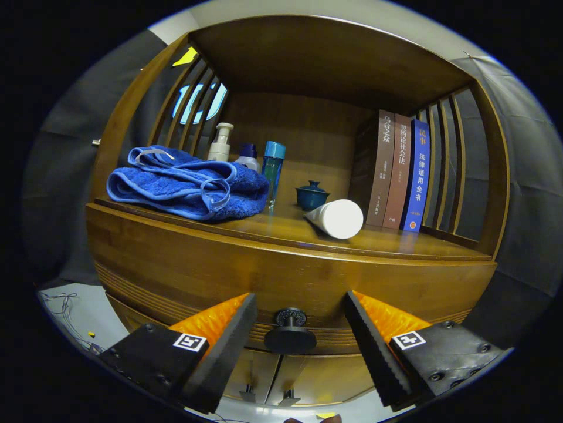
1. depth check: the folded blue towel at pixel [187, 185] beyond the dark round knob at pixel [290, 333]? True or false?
True
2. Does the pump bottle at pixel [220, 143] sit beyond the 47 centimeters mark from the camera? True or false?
False
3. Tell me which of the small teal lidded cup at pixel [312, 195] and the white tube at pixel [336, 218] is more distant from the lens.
The small teal lidded cup is the more distant one.
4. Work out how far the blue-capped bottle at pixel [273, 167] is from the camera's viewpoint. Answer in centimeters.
35.3 centimeters.
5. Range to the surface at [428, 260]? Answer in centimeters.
13.2 centimeters, roughly.
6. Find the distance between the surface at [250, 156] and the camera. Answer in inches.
The camera is 15.0 inches from the surface at [250, 156].
